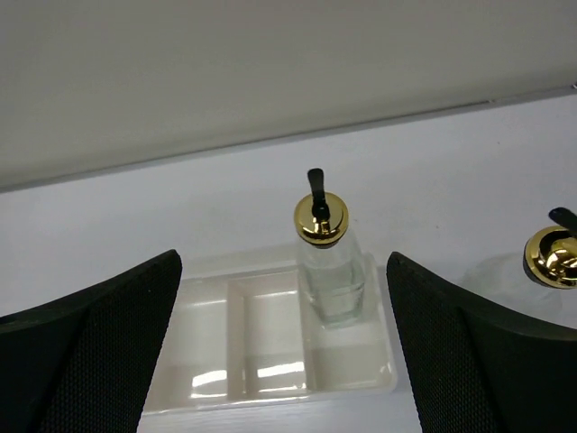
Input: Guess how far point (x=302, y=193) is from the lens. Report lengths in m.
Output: 0.541 m
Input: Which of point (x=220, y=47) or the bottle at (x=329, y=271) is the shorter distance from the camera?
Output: The bottle at (x=329, y=271)
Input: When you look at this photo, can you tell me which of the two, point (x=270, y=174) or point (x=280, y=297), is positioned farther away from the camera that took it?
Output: Point (x=270, y=174)
